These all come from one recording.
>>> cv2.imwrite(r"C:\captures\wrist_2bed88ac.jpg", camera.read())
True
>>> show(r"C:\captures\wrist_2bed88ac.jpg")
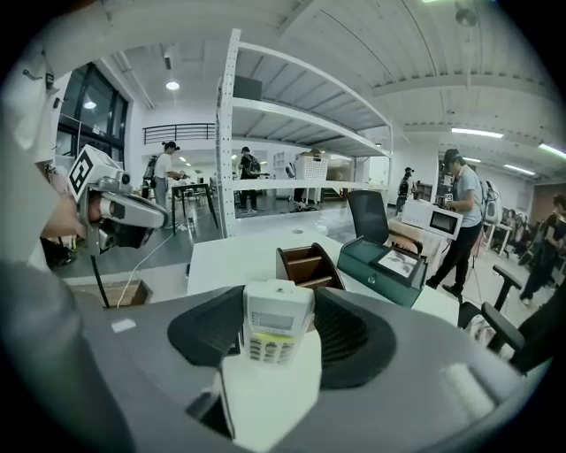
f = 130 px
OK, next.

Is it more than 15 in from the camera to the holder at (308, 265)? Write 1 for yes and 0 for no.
0
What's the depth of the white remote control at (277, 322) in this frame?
The white remote control at (277, 322) sits about 4.0 in away.
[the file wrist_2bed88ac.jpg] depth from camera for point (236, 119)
Depth: 28.4 in.
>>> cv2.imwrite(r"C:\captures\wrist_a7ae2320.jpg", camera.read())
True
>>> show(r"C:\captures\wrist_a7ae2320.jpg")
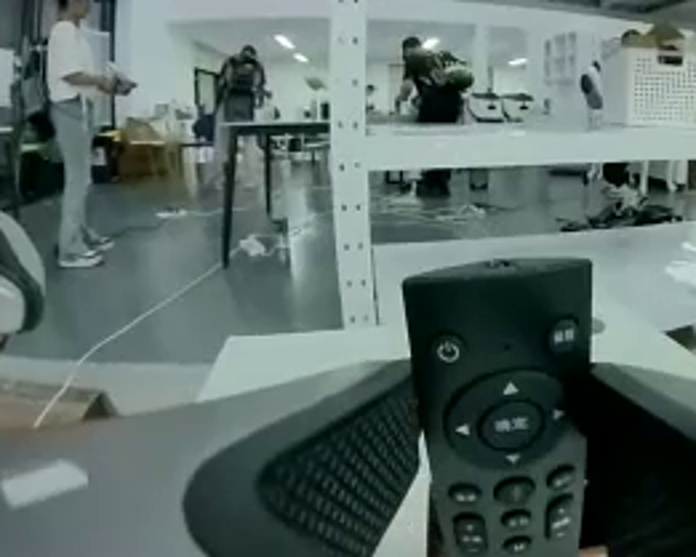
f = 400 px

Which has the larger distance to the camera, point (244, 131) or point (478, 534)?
Farther: point (244, 131)
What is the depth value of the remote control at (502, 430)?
The remote control at (502, 430) sits about 4.4 in away.
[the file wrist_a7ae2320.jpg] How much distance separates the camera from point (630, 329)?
Estimated at 19.4 in.
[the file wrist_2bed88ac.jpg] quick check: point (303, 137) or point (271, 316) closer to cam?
Point (271, 316) is in front.
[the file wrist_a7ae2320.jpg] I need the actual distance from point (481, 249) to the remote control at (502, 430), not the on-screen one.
Somewhere around 43.4 in.
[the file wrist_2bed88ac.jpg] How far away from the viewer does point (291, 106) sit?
It's roughly 46.7 in from the lens.
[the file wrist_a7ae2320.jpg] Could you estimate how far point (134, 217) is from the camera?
136.1 in from the camera.
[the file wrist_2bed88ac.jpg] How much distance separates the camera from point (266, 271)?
Close to 16.1 in.
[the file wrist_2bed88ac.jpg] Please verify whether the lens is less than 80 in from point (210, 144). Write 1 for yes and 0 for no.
0
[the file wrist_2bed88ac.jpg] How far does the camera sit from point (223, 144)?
The camera is 21.5 in from point (223, 144).
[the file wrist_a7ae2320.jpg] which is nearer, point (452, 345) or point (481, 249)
The closer one is point (452, 345).
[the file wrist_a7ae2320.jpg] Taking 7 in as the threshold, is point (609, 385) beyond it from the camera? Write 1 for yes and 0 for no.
0
